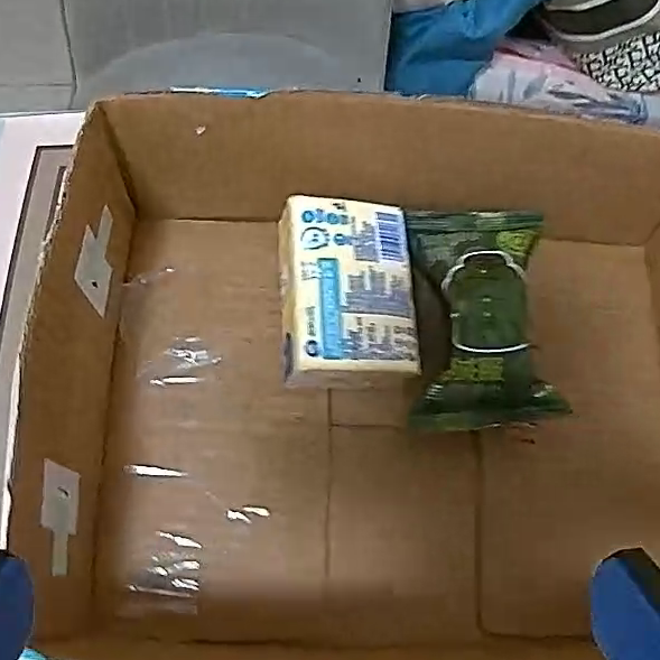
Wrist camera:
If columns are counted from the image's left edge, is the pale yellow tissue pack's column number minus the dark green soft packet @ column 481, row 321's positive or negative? Negative.
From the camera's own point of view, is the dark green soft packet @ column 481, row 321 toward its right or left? Right.
